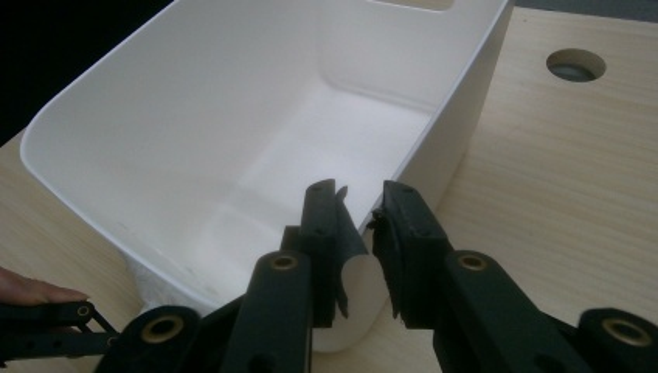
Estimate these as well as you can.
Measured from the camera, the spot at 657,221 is 0.234 metres away.
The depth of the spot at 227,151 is 0.294 metres.
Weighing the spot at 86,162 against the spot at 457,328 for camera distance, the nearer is the spot at 457,328.
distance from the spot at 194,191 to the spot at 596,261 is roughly 0.300 metres
